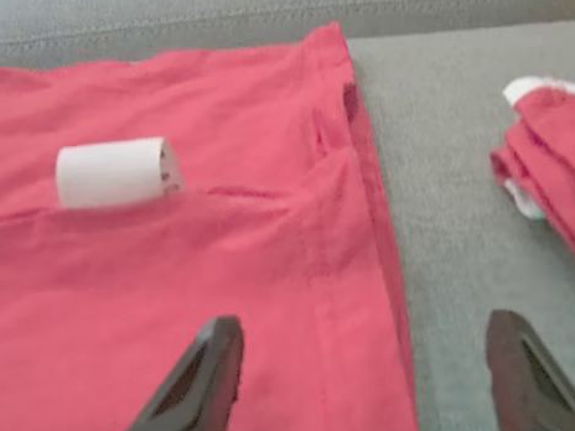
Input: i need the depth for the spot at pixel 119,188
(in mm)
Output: Around 158 millimetres.
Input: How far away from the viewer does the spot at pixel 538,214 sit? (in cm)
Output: Its depth is about 15.8 centimetres.
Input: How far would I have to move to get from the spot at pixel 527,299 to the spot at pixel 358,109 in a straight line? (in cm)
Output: Around 9.2 centimetres.
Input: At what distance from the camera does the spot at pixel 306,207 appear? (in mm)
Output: It's roughly 150 millimetres from the lens.
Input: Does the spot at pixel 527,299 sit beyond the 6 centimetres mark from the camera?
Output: Yes.
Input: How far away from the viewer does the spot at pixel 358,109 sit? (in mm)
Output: Maybe 209 millimetres.
